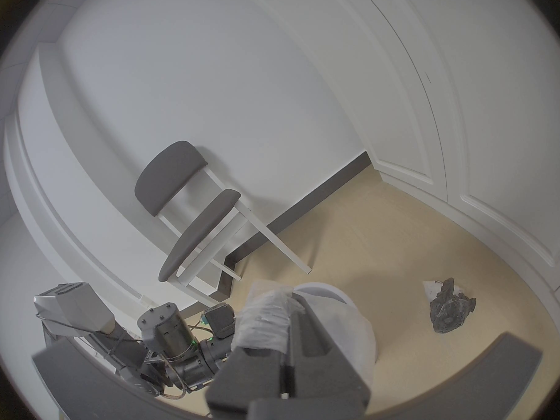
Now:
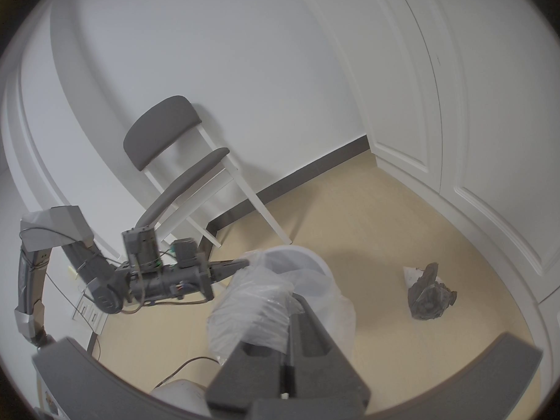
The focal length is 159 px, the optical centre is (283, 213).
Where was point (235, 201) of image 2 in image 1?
[249, 235]
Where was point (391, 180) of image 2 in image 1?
[398, 193]
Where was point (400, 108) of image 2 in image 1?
[397, 127]
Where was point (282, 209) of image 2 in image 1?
[297, 238]
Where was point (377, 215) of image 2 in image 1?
[390, 232]
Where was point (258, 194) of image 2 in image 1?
[270, 225]
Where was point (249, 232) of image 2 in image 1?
[266, 263]
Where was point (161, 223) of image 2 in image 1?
[186, 268]
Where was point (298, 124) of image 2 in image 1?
[299, 152]
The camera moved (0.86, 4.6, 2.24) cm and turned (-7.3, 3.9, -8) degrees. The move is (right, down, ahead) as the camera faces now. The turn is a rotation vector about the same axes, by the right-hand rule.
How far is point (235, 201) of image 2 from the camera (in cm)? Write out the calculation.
Match in image 1: (249, 235)
Lens distortion: small
Corrected for the turn = (249, 235) rotated by (7.3, -3.9, 8) degrees = (236, 209)
Disparity in y = 209 - 201 = 8 px, too small to triangulate
Depth ≈ 97.7 cm
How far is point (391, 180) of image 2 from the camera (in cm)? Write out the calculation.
Match in image 1: (398, 193)
Lens distortion: too large to triangulate
Depth ≈ 59.9 cm
